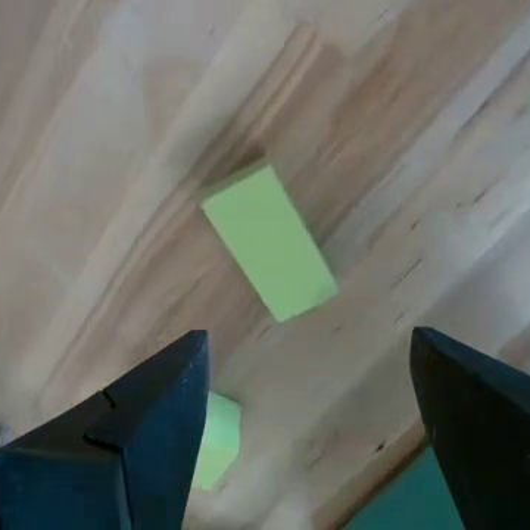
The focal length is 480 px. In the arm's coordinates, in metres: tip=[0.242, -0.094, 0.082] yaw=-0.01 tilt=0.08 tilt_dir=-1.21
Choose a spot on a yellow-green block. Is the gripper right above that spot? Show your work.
Yellow-green block: at (249, 208)
Going straight down, the gripper lands at: (292, 227)
Error right in the image ≈ -0.016 m
Error up in the image ≈ 0.007 m
Image right, in the arm's axes = (cos(yaw), sin(yaw)) = (cos(-0.01), sin(-0.01)) = (1.000, -0.010)
Image up, in the arm's axes = (-sin(yaw), cos(yaw)) = (0.010, 1.000)
Move = error right × image right + error up × image up = -0.016 × (1.000, -0.010) + 0.007 × (0.010, 1.000) = (-0.016, 0.007) m
Goal = tip + move = (0.242, -0.094) + (-0.016, 0.007) = (0.226, -0.087) m
Length of the move = √((-0.016)² + 0.007²) = 0.017 m
Lined up (within 0.02 m)? 0.017 < 0.02, so yes
